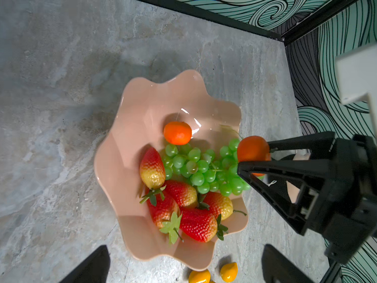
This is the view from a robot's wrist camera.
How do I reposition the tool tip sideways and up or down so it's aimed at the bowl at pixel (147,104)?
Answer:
left: 5.4 cm and up: 4.0 cm
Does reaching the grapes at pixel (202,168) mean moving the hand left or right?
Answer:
right
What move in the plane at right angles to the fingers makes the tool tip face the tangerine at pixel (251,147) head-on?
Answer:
right: 7.1 cm and up: 1.2 cm
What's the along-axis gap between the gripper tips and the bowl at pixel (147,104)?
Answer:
17.5 cm
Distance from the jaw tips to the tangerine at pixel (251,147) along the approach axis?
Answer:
10.6 cm
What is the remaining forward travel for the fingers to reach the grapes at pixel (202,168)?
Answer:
15.4 cm
